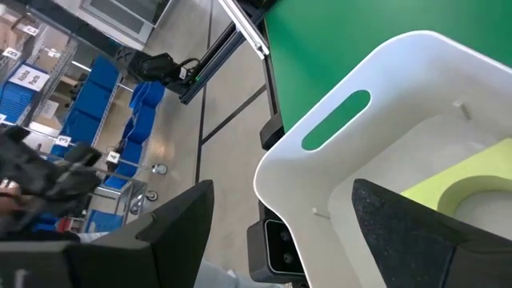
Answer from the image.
[request] The yellow-green block at (472, 180): how far in front of the fingers, along the direction the hand points?
(A) 12 millimeters
(B) 26 millimeters
[reply] (B)
[request] How much lateral travel brings the tool tip in line with the yellow-green block at (472, 180)?
(A) left: 104 millimeters
(B) right: 104 millimeters
[reply] (B)
